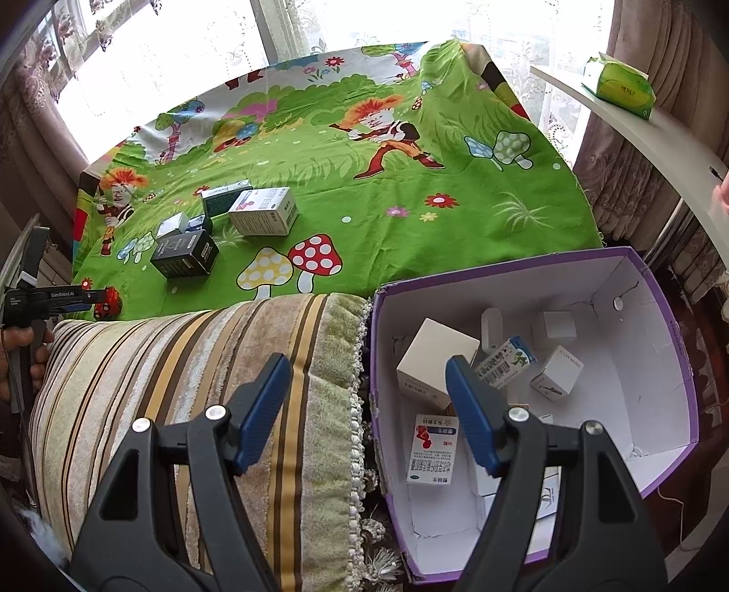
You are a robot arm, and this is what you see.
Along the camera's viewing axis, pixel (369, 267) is 0.257 metres out.
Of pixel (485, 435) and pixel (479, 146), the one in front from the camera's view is pixel (485, 435).
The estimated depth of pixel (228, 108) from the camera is 0.528 metres.
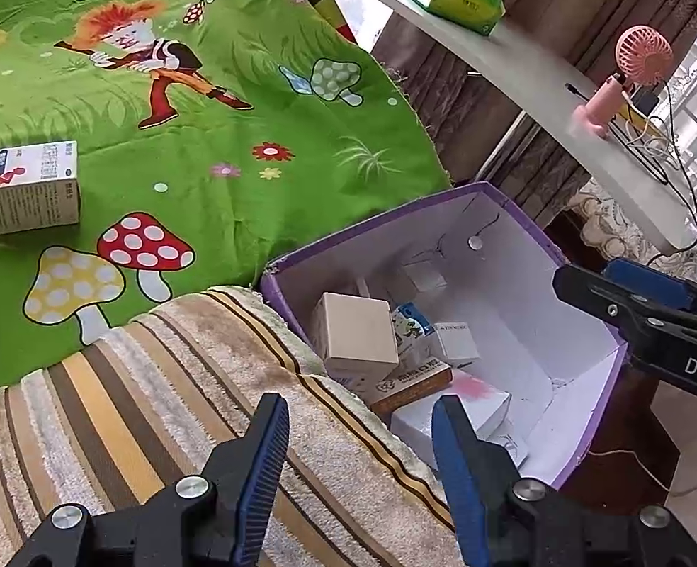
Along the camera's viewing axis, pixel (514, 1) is 0.940 metres out.
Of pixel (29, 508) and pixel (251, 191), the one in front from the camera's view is pixel (29, 508).
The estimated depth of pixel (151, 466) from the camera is 0.120 metres.
